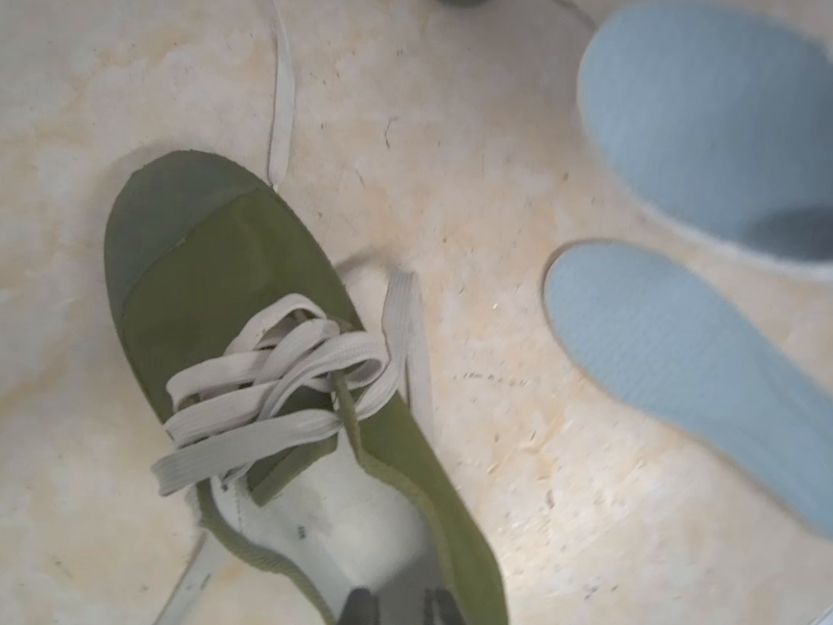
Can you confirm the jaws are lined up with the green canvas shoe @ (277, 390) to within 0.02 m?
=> No
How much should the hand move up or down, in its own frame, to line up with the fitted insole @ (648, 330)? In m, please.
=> Down 0.036 m
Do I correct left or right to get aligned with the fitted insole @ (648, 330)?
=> Right
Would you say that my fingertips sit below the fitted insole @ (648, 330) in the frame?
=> Yes
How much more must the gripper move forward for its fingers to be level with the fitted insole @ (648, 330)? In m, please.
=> 0.181 m
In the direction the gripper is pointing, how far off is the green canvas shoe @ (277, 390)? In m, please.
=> 0.074 m
